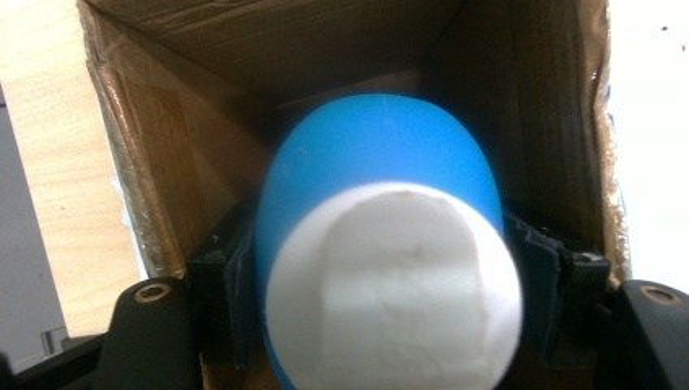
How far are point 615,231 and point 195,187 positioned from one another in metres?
0.089

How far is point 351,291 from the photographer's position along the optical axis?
0.202 feet

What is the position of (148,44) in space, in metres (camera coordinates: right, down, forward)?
(-0.049, -0.038, 0.089)

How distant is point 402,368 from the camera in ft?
0.201

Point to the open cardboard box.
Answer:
(163, 147)

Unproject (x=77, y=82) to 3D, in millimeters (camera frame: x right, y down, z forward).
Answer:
(-188, -80, 247)

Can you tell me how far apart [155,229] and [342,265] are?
39mm

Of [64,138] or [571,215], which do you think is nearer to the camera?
[571,215]

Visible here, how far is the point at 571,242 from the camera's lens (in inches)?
2.68

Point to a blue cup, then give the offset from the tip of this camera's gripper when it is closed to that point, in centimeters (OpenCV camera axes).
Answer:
(382, 244), offset (-0.4, 0.2, -5.1)

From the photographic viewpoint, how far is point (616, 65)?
219 mm

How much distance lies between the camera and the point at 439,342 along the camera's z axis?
0.201ft

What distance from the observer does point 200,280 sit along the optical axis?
0.069 m

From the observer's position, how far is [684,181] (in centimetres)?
22.2

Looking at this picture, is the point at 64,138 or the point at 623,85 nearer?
the point at 623,85

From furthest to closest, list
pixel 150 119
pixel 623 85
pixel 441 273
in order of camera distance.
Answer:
pixel 623 85 → pixel 150 119 → pixel 441 273

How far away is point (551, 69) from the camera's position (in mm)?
68

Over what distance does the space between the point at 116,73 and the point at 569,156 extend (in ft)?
0.310

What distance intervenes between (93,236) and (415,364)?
0.900 feet
